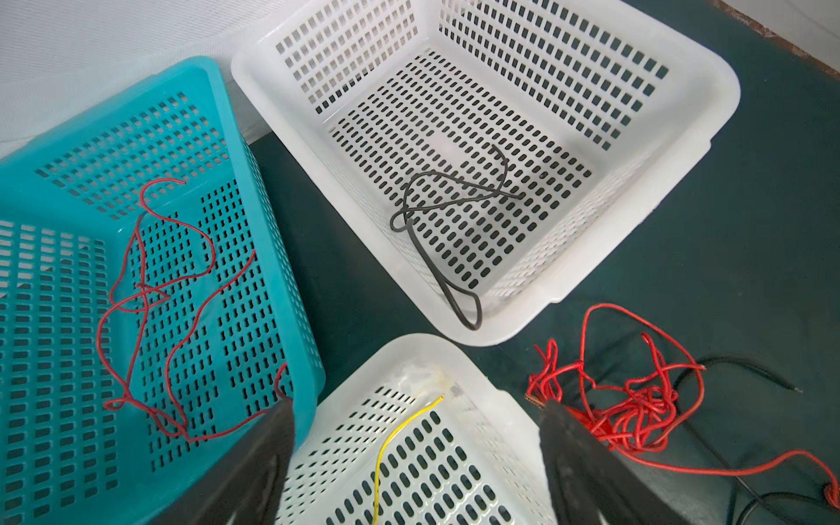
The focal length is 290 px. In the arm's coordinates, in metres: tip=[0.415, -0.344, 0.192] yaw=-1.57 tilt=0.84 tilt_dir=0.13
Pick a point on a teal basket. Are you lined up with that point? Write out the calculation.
Teal basket: pixel (92, 463)
Spot straight below the gripper: (439, 393)
Offset right in the picture ≈ -0.299 m
Offset up in the picture ≈ -0.052 m
Picture right, in the arm's axes = (cos(yaw), sin(yaw)) = (cos(-1.57), sin(-1.57)) = (0.001, -1.000)
Picture up, in the arm's axes = (-sin(yaw), cos(yaw)) = (1.000, 0.001)
Move = offset right × picture right + offset up × picture up = -0.299 × (0.001, -1.000) + (-0.052) × (1.000, 0.001) = (-0.052, 0.299) m
New position = tip + move = (0.415, -0.344) + (-0.052, 0.299) = (0.363, -0.045) m
Distance to move = √((-0.052)² + 0.299²) = 0.303 m
Lined up (within 0.02 m)? 0.303 ≥ 0.02, so no
